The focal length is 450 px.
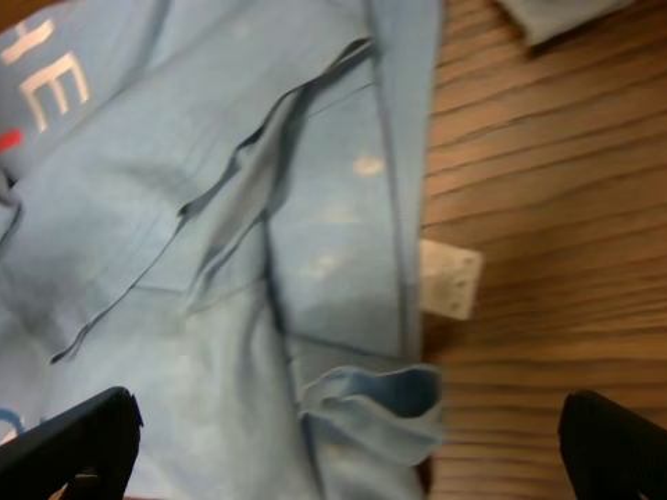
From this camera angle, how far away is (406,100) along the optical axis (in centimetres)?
16.5

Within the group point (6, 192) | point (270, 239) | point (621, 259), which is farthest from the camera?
point (6, 192)

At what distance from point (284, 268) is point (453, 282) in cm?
6.6

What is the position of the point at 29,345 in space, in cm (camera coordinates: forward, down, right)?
(20.9, 4.4, -13.8)

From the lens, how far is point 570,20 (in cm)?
13.7

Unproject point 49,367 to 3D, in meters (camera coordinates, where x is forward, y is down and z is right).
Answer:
(0.207, 0.053, -0.128)

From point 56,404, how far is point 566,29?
255mm

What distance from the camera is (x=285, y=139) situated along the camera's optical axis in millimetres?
167

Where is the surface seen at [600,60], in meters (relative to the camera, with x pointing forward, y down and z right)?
(0.148, -0.064, 0.091)

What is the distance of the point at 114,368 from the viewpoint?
195 millimetres

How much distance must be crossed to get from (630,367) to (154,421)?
18.5cm

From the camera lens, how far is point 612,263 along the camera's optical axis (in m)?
0.152

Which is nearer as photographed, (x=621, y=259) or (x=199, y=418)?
(x=621, y=259)

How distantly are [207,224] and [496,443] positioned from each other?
0.463 ft

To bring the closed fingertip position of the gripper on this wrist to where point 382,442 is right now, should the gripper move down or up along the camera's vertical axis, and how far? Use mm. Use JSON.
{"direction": "down", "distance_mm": 30}

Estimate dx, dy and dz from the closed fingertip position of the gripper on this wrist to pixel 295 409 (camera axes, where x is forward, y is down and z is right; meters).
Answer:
(0.063, 0.021, -0.016)

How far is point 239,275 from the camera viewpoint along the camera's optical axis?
16.8cm

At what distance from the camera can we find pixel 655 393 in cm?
15.1

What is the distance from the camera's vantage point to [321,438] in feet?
0.528

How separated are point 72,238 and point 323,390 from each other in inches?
5.26

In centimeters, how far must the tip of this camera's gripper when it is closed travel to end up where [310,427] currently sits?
7.3

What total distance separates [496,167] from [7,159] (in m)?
0.224

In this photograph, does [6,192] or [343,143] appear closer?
[343,143]

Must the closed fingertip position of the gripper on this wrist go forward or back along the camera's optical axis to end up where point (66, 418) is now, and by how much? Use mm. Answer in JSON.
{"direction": "back", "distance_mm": 18}

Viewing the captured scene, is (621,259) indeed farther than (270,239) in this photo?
No

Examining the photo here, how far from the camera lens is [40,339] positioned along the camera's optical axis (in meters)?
0.200

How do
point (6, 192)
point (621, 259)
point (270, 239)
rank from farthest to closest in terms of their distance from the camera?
point (6, 192)
point (270, 239)
point (621, 259)
